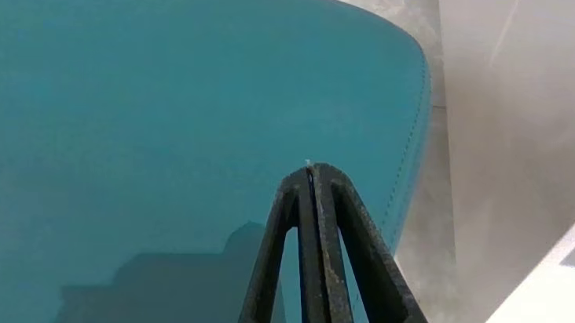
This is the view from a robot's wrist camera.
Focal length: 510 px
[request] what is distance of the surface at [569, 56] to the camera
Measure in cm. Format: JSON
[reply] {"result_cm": 60.0}
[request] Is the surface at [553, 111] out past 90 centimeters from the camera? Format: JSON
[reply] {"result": false}
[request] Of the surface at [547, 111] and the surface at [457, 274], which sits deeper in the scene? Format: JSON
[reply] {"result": "surface at [457, 274]"}
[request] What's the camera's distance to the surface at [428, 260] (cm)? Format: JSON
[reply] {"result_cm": 88.6}
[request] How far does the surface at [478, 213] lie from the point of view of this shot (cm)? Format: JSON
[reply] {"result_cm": 80.8}
